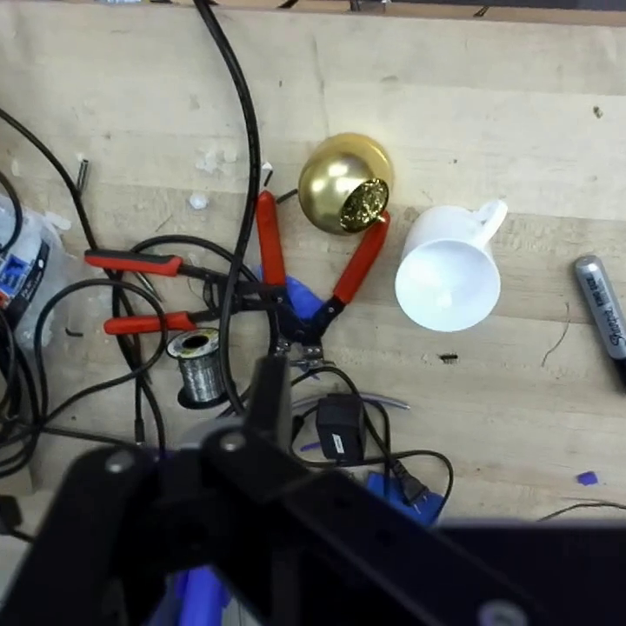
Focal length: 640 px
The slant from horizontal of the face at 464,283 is 0°.
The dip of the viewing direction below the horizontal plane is 60°.
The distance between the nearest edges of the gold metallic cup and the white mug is 0.023 m.
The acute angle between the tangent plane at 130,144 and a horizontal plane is 0°.
